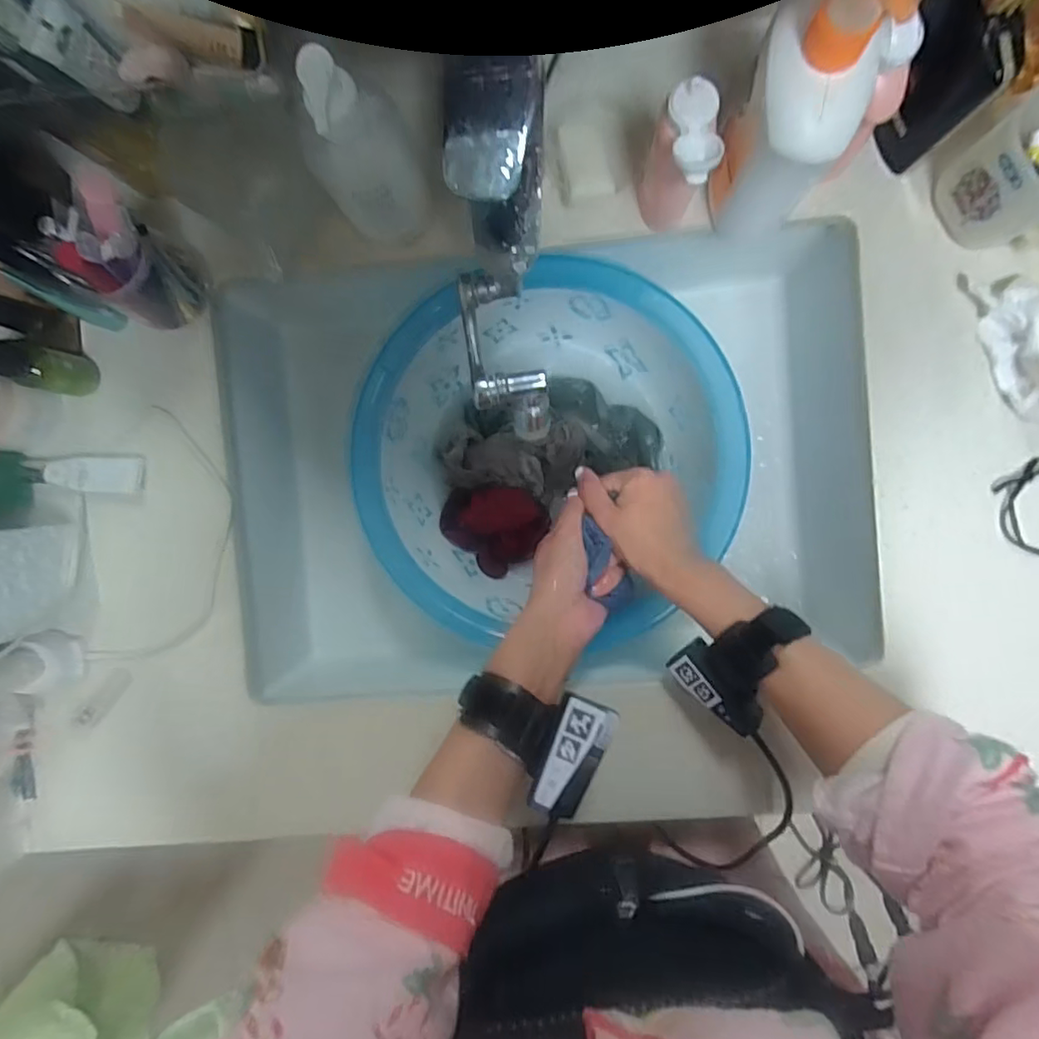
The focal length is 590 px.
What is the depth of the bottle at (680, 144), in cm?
39.0
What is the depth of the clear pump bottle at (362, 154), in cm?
37.8
